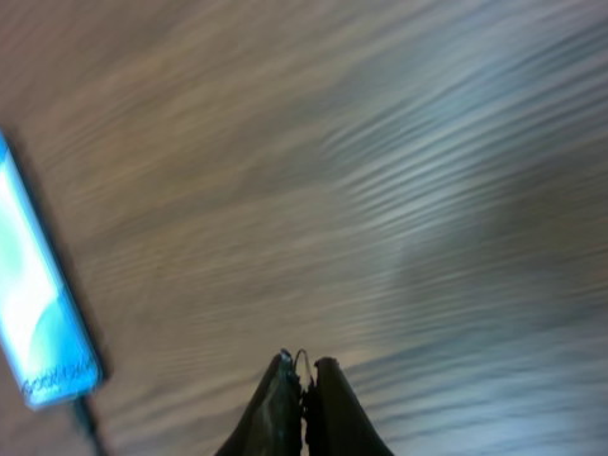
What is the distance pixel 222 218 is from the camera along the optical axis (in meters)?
0.195

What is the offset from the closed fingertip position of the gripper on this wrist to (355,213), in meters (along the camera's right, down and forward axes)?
(0.019, -0.041, 0.075)

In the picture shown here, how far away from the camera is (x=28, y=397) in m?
0.280

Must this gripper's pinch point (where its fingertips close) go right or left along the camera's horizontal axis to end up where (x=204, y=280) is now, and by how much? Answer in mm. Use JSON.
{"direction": "left", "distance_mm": 52}

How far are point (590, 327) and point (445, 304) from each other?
50 millimetres

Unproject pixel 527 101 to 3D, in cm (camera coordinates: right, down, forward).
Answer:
(7.7, -4.3, 13.8)

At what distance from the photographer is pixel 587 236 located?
0.138 m

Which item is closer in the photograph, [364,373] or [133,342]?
[364,373]

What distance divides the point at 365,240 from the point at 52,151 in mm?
185

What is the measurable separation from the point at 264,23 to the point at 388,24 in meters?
0.053

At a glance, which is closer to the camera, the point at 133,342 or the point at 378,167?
the point at 378,167

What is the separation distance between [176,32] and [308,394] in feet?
0.572

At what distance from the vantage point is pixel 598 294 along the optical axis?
13.9cm

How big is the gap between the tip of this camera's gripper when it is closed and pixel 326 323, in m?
0.089

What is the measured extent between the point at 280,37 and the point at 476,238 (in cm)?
11.3

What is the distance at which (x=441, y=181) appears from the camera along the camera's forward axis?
0.505 feet

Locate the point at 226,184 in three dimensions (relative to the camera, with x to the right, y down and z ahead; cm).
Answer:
(-3.6, -2.0, 19.2)

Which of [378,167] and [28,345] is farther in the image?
[28,345]

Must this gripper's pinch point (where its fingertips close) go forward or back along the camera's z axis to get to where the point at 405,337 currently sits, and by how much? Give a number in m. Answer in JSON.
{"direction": "forward", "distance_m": 0.074}

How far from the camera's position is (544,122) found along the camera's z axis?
0.137 meters

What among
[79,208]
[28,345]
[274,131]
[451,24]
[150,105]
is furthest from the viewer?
[28,345]

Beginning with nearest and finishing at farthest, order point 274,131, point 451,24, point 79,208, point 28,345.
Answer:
point 451,24 → point 274,131 → point 79,208 → point 28,345

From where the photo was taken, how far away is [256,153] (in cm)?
18.3

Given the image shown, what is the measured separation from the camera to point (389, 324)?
0.171 m

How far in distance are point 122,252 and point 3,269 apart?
9.2 cm

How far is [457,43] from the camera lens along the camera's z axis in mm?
144

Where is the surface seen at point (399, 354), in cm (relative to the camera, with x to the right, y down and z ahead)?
(4.0, 5.3, 17.1)
